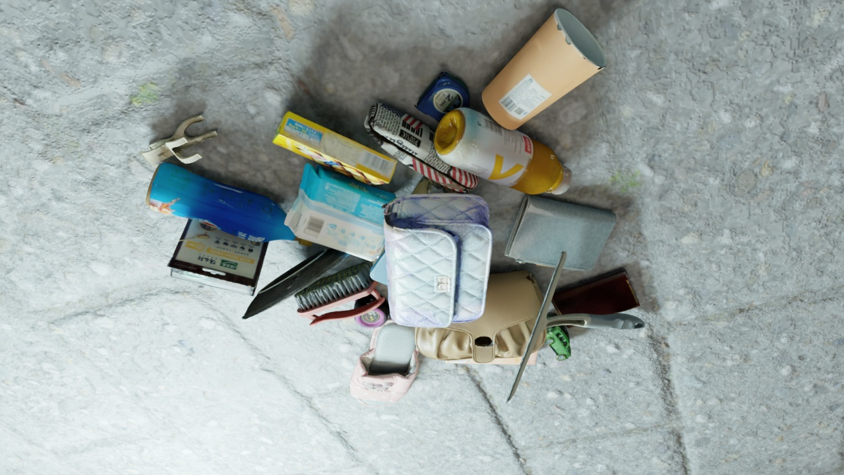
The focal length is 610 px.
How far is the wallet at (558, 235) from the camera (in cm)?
84.8
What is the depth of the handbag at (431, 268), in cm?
78.2
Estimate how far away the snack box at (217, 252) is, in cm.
82.4
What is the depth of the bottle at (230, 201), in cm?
81.0
